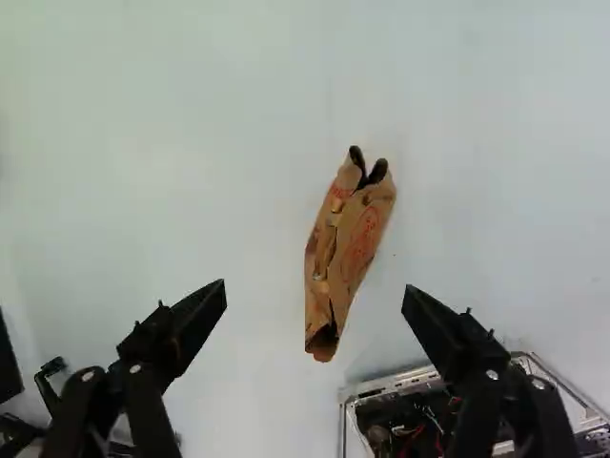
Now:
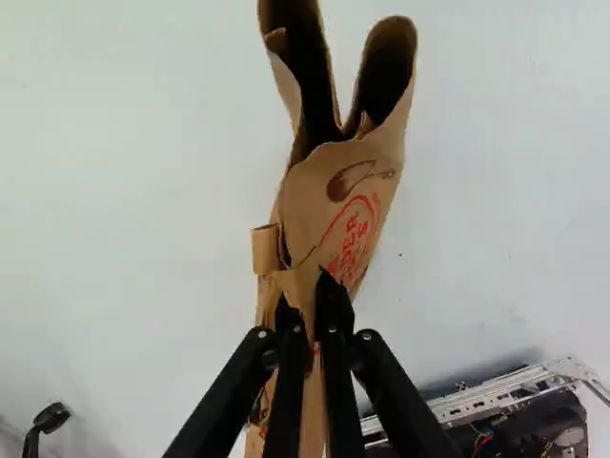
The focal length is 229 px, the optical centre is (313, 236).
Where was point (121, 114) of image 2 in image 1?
[235, 159]
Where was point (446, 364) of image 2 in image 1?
hidden
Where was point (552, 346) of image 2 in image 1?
[511, 337]
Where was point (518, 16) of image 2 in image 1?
[465, 119]
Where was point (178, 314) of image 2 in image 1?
[241, 287]
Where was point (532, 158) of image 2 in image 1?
[478, 199]
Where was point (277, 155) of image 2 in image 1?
[321, 187]
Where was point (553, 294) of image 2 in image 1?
[505, 293]
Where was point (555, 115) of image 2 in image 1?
[491, 174]
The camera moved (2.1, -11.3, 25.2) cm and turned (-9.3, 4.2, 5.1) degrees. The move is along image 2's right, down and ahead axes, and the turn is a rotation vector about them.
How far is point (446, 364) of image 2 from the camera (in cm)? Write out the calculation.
Match in image 1: hidden, so can't triangulate
Estimated depth ≈ 52.4 cm
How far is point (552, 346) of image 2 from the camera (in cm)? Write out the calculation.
Match in image 1: (511, 337)
Lens distortion: too large to triangulate
Estimated depth ≈ 49.1 cm
